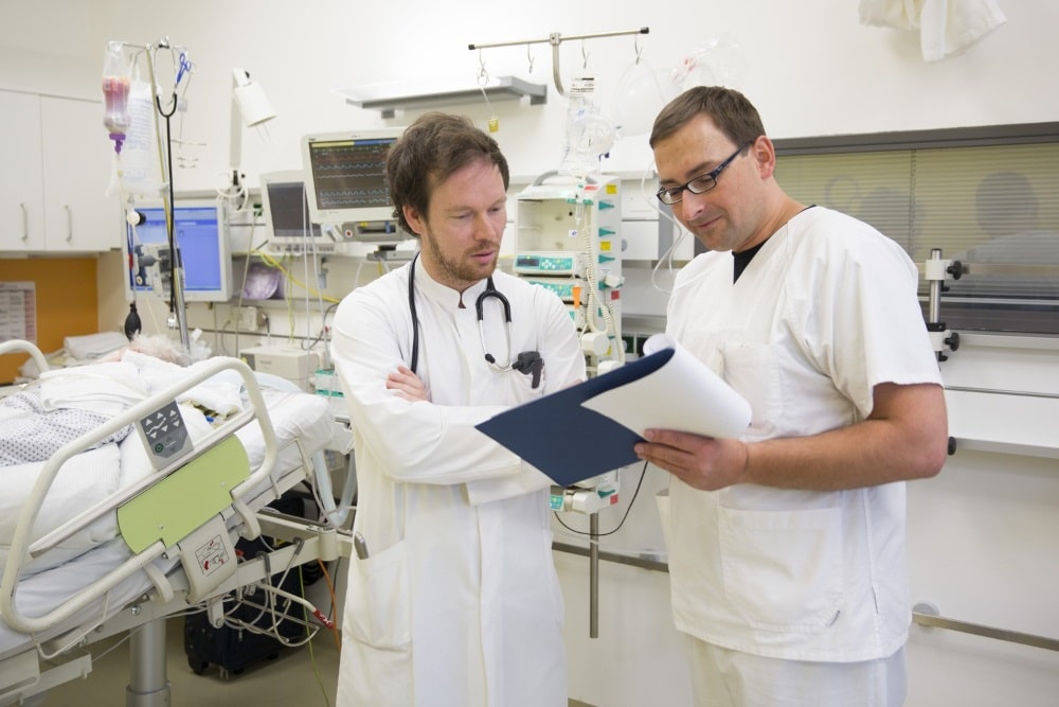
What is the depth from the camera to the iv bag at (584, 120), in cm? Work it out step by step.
Opposite edges: (593, 77), (583, 176)
Actual span parallel to the image plane ≈ 28.8 cm
Apparent span = √((593 - 583)² + (176 - 77)²) = 100 px
Focal length ≈ 850 px
Distance = focal length · actual span / apparent span = 850 · 28.8 / 100 = 244.8 cm
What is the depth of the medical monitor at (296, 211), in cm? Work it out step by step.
Opposite edges: (295, 170), (295, 248)
Actual span parallel to the image plane ≈ 32.1 cm
Apparent span = 248 - 170 = 78 px
Distance = focal length · actual span / apparent span = 850 · 32.1 / 78 = 349.8 cm
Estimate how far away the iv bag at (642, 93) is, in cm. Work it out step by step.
Opposite edges: (663, 70), (621, 136)
Actual span parallel to the image plane ≈ 22.9 cm
Apparent span = √((663 - 621)² + (136 - 70)²) = 78 px
Distance = focal length · actual span / apparent span = 850 · 22.9 / 78 = 249.6 cm
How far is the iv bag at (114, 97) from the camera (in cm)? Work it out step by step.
Opposite edges: (116, 41), (116, 152)
Actual span parallel to the image plane ≈ 35.9 cm
Apparent span = 152 - 41 = 111 px
Distance = focal length · actual span / apparent span = 850 · 35.9 / 111 = 274.9 cm
